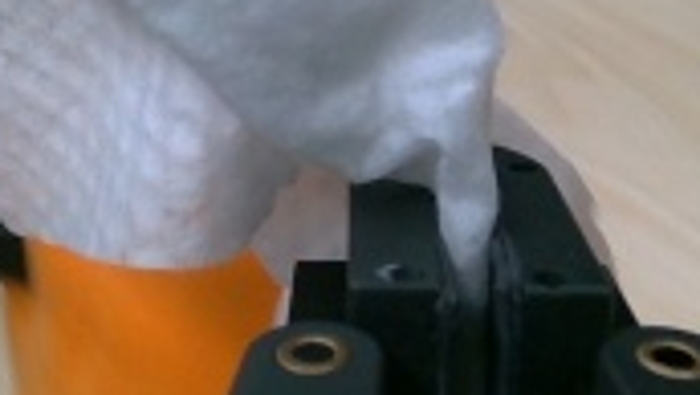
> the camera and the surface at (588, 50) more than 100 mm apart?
yes
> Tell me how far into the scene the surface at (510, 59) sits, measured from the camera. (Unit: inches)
The depth is 12.9 in.
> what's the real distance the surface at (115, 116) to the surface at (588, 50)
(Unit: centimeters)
25.3 cm or so.
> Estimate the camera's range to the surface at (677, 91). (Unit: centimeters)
Maybe 29.4 cm.
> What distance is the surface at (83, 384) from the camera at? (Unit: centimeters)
About 13.2 cm from the camera.
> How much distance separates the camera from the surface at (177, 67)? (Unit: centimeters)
9.1 cm, roughly.
